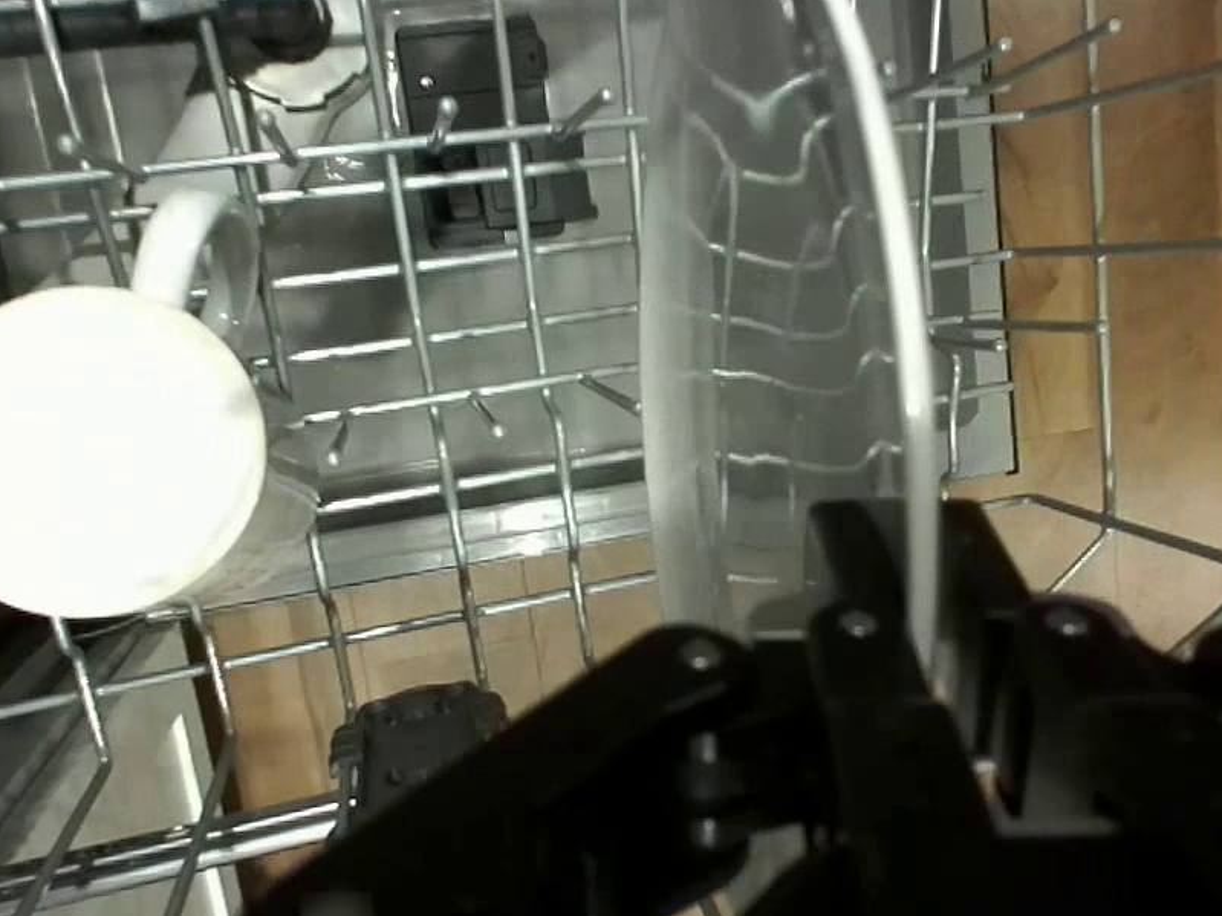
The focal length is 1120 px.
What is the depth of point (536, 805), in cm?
9.6
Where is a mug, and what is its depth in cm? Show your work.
Location: (107, 467)
Opposite edges: (57, 287), (158, 604)
Span in pixels = √((158 - 57)² + (604 - 287)²) = 333 px
Actual span ≈ 8.2 cm
Distance from the camera = focal length · actual span / span in pixels = 1120 · 8.2 / 333 = 27.6 cm
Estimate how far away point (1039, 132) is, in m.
1.09
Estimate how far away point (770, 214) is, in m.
0.22
